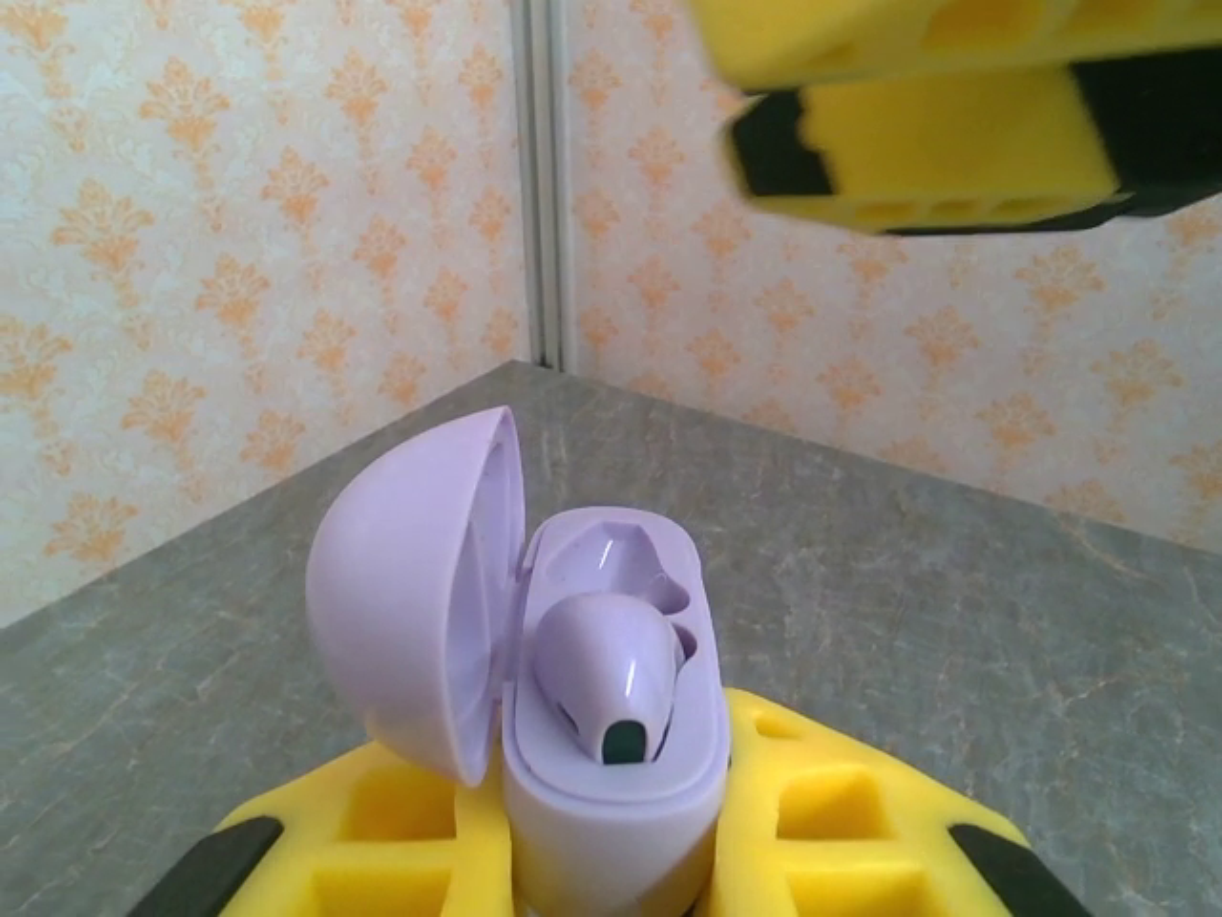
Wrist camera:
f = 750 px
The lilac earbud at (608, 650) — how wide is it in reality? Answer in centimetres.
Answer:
About 1.3 centimetres, judging by the image.
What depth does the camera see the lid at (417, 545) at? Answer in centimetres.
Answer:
The depth is 6.2 centimetres.
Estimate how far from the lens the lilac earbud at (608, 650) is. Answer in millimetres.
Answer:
Approximately 63 millimetres.
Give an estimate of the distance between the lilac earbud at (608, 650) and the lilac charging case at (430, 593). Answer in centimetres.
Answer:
They're about 1.6 centimetres apart.
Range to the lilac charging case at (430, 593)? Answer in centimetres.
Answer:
Depth: 5.9 centimetres.
